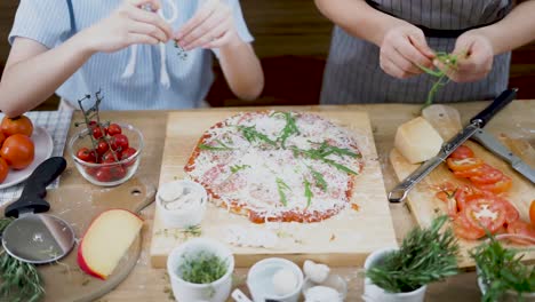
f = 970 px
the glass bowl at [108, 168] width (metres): 0.11
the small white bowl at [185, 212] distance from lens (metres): 1.53
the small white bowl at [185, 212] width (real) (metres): 0.08
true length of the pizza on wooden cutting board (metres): 0.29
